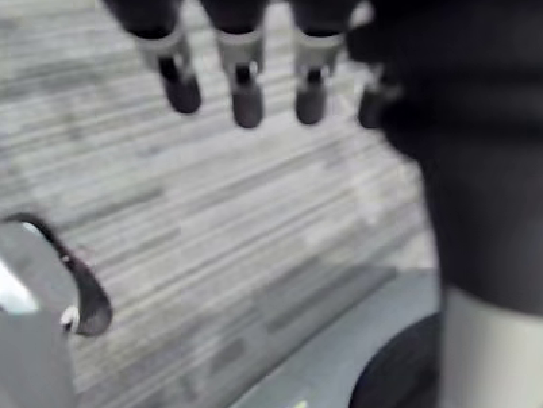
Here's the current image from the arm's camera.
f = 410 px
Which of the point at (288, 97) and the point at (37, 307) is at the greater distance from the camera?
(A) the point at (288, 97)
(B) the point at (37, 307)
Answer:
A
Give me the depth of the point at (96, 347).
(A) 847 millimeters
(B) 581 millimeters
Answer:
B
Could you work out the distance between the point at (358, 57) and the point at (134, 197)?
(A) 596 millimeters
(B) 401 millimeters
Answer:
A
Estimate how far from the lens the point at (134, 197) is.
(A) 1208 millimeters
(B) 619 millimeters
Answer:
B
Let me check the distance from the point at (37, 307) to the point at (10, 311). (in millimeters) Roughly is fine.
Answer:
22 millimeters
